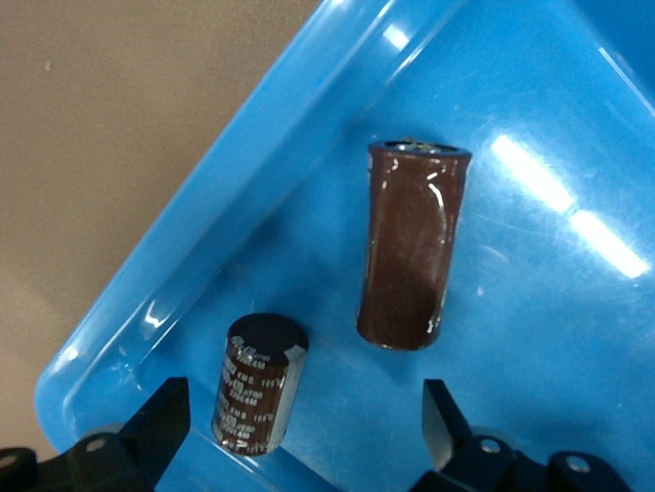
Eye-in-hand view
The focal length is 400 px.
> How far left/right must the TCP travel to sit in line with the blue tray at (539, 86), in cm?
7.3 to the right
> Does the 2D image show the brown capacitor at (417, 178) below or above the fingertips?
above
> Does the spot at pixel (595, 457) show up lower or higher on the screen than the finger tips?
lower
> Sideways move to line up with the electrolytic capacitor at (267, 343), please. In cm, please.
1.2 to the left
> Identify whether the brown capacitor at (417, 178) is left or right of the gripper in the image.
right
